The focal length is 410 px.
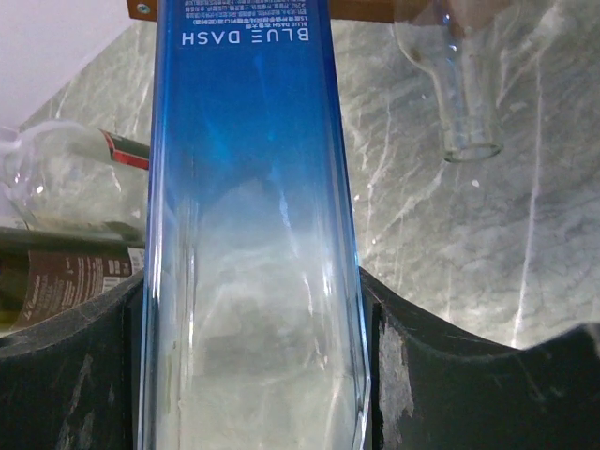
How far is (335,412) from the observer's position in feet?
0.331

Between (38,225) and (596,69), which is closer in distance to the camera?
(596,69)

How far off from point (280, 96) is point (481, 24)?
144 millimetres

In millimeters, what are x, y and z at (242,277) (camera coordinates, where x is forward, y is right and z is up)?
(108, -16, -14)

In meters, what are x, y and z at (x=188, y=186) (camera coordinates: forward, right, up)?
(0.114, -0.032, 0.011)

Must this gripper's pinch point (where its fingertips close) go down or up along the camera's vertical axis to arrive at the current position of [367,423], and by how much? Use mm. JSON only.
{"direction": "down", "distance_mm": 31}

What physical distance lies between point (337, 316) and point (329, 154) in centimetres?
4.6

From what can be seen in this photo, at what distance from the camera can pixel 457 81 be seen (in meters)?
0.212

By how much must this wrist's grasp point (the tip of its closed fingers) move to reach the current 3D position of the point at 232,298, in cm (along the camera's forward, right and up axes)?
(-4.2, -0.4, -0.1)

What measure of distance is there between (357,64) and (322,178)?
0.814ft

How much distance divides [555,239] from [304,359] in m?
0.206

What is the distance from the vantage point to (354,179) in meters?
0.320

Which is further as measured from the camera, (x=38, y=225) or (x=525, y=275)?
(x=38, y=225)

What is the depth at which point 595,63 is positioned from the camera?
24.5 centimetres

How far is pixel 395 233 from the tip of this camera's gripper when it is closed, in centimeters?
17.0

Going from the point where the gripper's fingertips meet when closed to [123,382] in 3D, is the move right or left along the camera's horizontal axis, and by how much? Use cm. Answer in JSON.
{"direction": "left", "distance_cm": 2.9}

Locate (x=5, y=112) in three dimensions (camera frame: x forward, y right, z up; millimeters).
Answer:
(662, -505, 192)

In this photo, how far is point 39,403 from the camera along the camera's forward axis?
61 millimetres

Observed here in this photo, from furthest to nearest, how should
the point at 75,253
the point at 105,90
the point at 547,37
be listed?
the point at 105,90 > the point at 75,253 > the point at 547,37

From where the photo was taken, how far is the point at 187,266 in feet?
0.353

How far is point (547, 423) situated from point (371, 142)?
28.5cm

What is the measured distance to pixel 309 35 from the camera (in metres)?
0.132

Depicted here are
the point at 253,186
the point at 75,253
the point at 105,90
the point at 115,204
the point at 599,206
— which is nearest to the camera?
the point at 253,186

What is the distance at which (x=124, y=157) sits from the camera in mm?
322

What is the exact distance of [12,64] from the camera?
22.27 inches

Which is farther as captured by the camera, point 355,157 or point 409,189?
point 355,157

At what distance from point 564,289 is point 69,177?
34.1 cm
